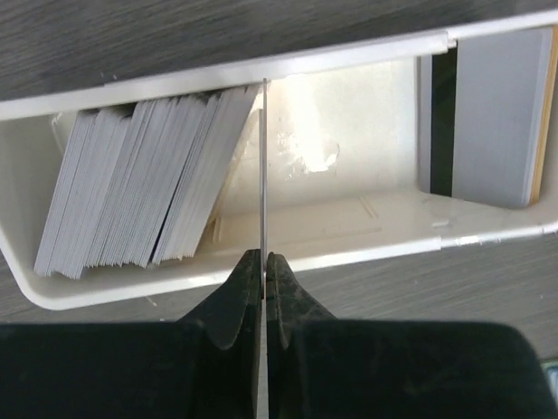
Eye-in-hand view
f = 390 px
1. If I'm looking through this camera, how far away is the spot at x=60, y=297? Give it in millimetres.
183
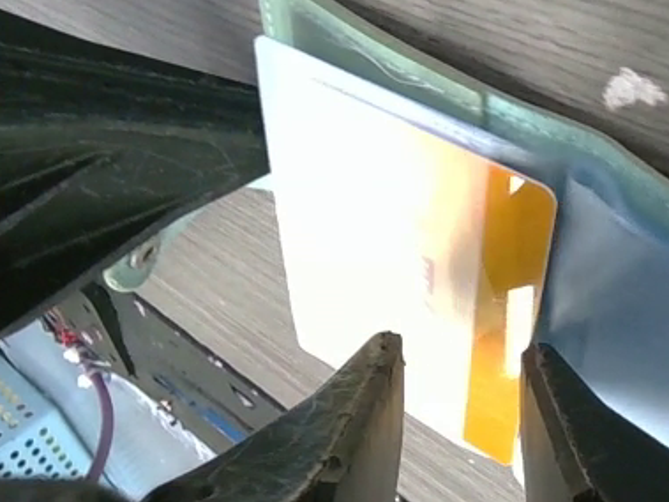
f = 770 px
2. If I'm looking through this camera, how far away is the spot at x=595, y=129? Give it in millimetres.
113
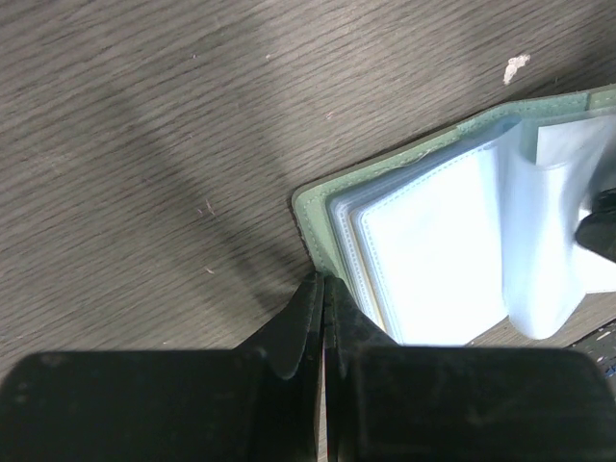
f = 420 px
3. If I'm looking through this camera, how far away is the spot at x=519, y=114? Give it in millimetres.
131
